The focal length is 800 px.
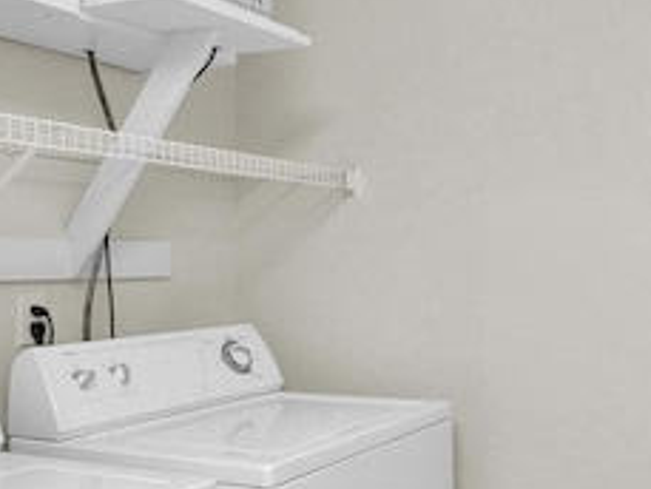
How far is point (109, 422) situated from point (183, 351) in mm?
311

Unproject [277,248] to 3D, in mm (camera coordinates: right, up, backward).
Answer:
(-124, -15, -2625)

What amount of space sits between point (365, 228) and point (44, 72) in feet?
2.93

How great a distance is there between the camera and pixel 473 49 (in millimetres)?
2236

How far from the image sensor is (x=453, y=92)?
7.45 feet

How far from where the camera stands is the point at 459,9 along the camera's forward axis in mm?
2261

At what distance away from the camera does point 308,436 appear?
5.80 ft

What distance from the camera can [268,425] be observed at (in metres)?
1.93

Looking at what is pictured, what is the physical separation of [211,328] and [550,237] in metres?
1.01

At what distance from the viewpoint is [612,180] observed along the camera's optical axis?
200 cm

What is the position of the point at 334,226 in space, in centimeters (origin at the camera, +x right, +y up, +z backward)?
(5, 5, -250)

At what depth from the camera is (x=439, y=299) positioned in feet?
7.51

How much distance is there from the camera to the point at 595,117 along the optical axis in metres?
2.03

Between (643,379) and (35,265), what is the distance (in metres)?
1.51

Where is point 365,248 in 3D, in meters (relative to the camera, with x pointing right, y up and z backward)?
(0.13, -0.01, -2.44)

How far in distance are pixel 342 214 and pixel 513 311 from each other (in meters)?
0.62

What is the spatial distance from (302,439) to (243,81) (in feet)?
4.50

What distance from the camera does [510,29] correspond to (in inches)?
85.4
